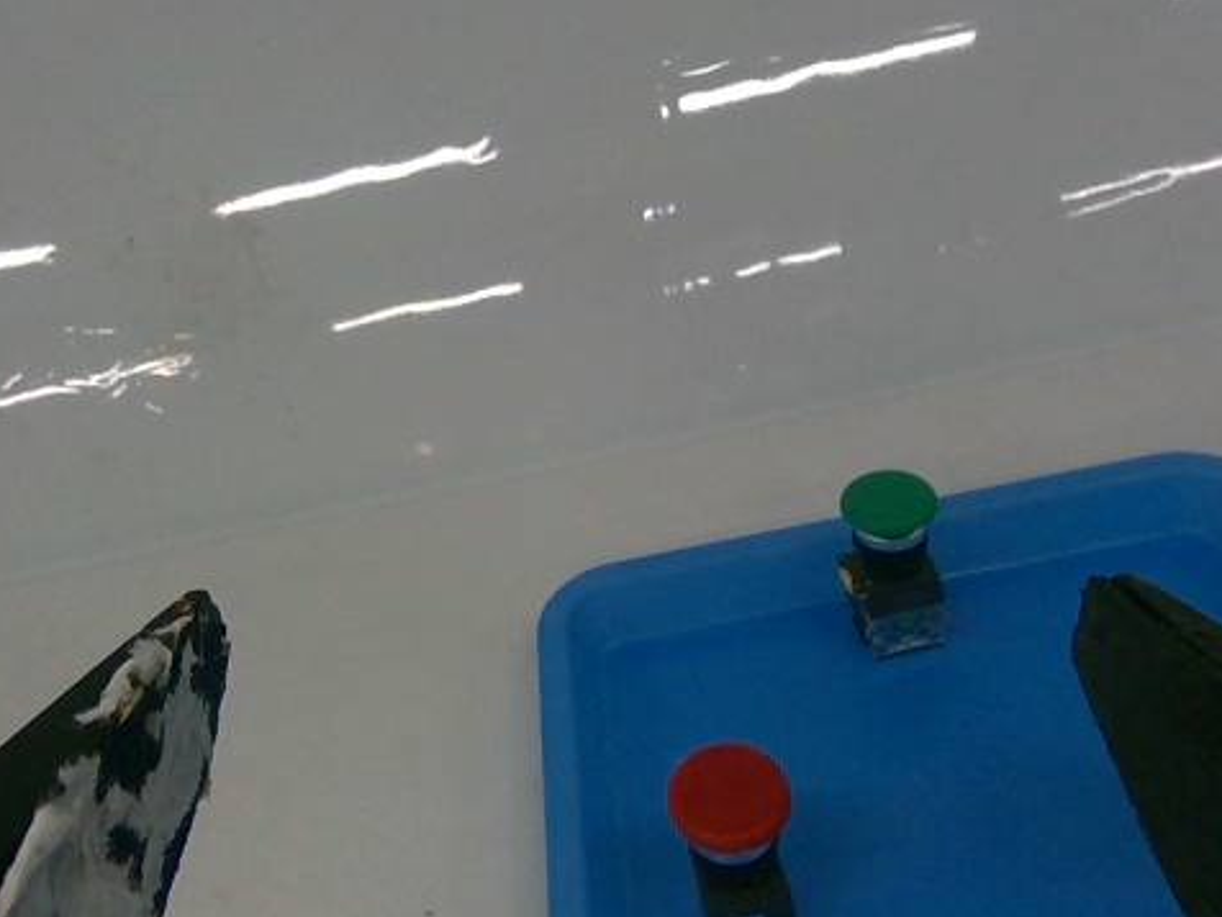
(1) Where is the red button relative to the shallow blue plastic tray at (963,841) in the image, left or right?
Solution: Left
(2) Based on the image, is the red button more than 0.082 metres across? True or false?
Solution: False
